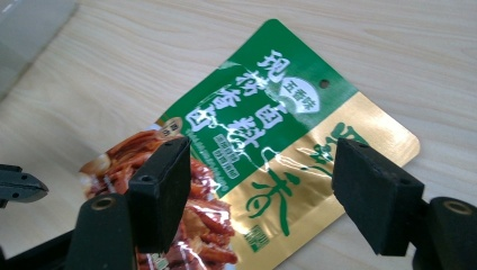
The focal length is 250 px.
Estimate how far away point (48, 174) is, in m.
0.24
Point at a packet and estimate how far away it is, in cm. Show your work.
Pixel: (263, 117)
Endpoints: (191, 91), (308, 240)
Apparent size = sqrt((308 - 191)**2 + (240 - 91)**2) = 189 px
Physical size ~ 15.5 cm
Distance = focal length * physical size / apparent size = 250 * 15.5 / 189 = 20.5 cm
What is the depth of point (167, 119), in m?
0.22
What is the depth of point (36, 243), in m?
0.21
